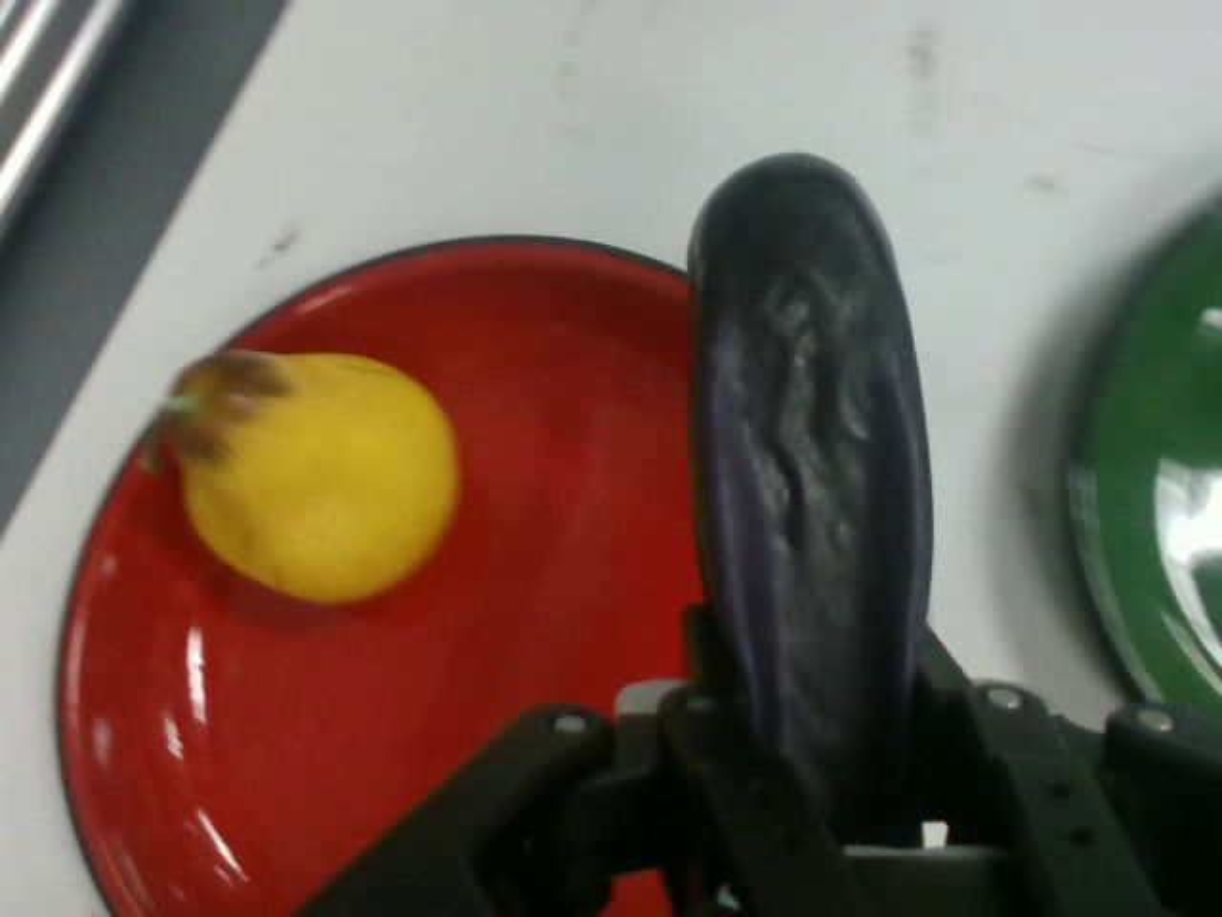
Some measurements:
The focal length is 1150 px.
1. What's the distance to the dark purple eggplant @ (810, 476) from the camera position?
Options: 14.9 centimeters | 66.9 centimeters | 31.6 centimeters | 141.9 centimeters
14.9 centimeters
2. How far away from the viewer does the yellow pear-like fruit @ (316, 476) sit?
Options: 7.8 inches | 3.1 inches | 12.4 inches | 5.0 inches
12.4 inches
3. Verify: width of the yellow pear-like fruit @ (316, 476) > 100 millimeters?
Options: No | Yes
No
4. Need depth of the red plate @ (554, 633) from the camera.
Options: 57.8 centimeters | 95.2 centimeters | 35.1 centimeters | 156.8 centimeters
35.1 centimeters
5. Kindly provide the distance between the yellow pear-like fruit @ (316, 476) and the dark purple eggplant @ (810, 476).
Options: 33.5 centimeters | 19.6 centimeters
19.6 centimeters
